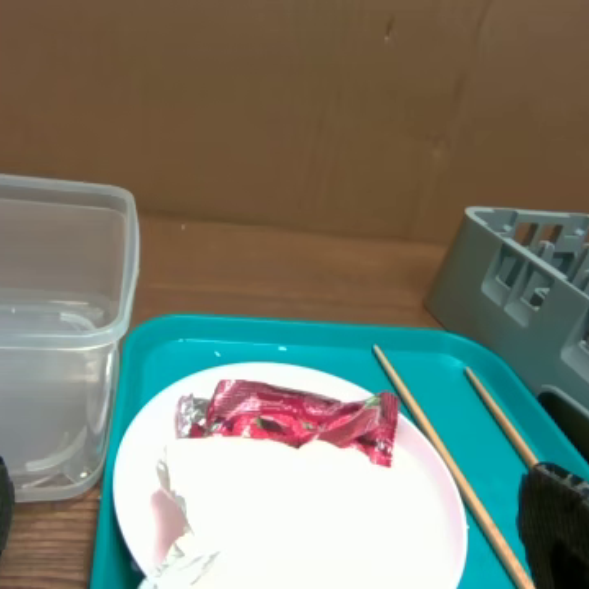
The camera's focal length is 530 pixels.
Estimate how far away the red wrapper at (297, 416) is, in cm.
31.7
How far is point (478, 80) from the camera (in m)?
0.580
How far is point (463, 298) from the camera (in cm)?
48.6
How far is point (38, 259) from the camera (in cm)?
38.3
